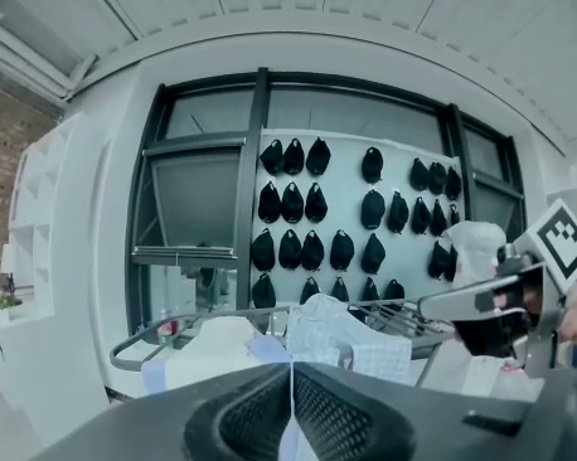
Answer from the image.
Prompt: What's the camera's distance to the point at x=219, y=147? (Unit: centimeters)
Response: 131.0 centimeters

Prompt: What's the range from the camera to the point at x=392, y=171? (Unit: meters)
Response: 1.298 meters

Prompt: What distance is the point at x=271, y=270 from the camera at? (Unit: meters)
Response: 1.226 meters

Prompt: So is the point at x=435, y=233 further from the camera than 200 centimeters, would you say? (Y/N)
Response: N

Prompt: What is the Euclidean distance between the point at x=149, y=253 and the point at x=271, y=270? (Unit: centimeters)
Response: 88.6 centimeters

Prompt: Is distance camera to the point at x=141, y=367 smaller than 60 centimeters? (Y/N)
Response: Y

